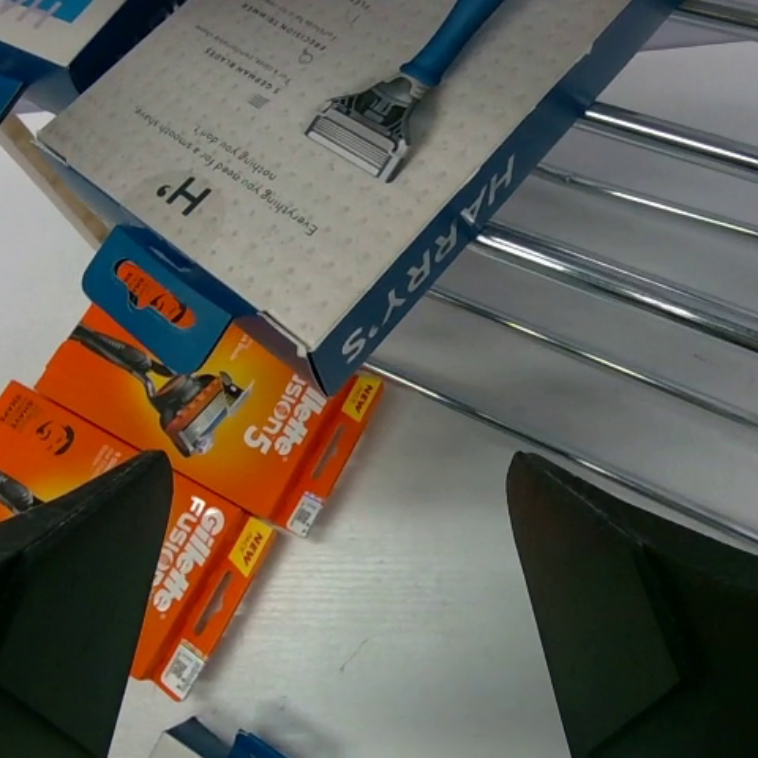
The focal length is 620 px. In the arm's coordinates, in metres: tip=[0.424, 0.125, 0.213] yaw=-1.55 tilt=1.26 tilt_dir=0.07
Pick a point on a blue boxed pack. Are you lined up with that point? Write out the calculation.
Blue boxed pack: at (296, 158)
Spot straight below the gripper: (394, 553)
Error right in the image ~ -0.005 m
Error up in the image ~ 0.077 m
Image right, in the arm's axes = (cos(yaw), sin(yaw)) = (cos(-1.55), sin(-1.55)) = (0.021, -1.000)
Image up, in the arm's axes = (-sin(yaw), cos(yaw)) = (1.000, 0.021)
Move = error right * image right + error up * image up = -0.005 * (0.021, -1.000) + 0.077 * (1.000, 0.021) = (0.077, 0.007) m
Target = tip + move = (0.424, 0.125) + (0.077, 0.007) = (0.501, 0.132) m
Length of the move = sqrt(0.077**2 + 0.007**2) = 0.077 m
Lined up (within 0.02 m)? 0.077 >= 0.02, so no
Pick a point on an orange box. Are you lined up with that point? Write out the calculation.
Orange box: at (242, 425)
Spot straight below the gripper: (394, 553)
Error right in the image ~ -0.082 m
Error up in the image ~ 0.070 m
Image right, in the arm's axes = (cos(yaw), sin(yaw)) = (cos(-1.55), sin(-1.55)) = (0.021, -1.000)
Image up, in the arm's axes = (-sin(yaw), cos(yaw)) = (1.000, 0.021)
Move = error right * image right + error up * image up = -0.082 * (0.021, -1.000) + 0.070 * (1.000, 0.021) = (0.068, 0.083) m
Target = tip + move = (0.424, 0.125) + (0.068, 0.083) = (0.492, 0.208) m
Length of the move = sqrt(0.068**2 + 0.083**2) = 0.107 m
Lined up (within 0.02 m)? 0.107 >= 0.02, so no
